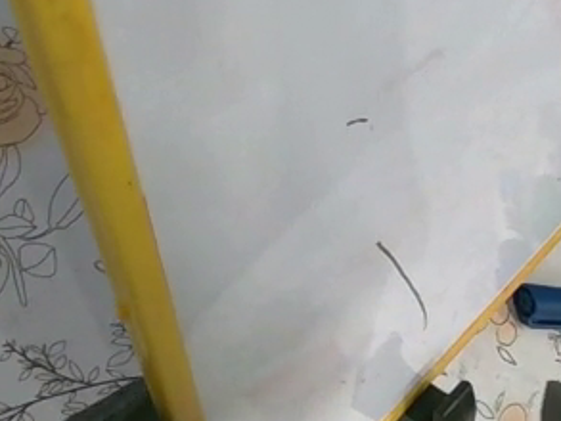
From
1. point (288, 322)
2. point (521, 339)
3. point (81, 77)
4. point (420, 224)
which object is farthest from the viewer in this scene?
point (521, 339)

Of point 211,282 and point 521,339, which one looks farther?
point 521,339

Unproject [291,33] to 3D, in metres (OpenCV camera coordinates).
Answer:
(0.002, -0.021, 0.102)

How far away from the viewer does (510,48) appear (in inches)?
6.11

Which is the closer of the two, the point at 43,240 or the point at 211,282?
the point at 211,282

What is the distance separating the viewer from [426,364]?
21.7 centimetres

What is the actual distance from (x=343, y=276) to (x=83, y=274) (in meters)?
0.088

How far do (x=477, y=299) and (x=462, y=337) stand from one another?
0.044ft

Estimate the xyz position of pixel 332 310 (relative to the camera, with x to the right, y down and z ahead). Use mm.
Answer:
(10, 19, 152)

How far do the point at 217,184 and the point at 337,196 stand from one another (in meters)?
0.032

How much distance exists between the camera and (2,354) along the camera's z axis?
0.200 metres

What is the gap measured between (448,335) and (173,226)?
13.3 cm

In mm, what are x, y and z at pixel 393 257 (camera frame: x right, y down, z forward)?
(23, 9, 162)

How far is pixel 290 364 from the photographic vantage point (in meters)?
0.148

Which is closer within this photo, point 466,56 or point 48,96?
point 48,96

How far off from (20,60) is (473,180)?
11.7 centimetres

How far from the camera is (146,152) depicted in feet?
0.302

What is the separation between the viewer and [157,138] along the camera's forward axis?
0.092 m

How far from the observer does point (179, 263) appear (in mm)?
107

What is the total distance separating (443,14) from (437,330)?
0.101m

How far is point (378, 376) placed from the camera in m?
0.191

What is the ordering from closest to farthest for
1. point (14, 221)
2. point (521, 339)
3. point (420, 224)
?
point (420, 224) < point (14, 221) < point (521, 339)

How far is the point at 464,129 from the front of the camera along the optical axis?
0.519 ft
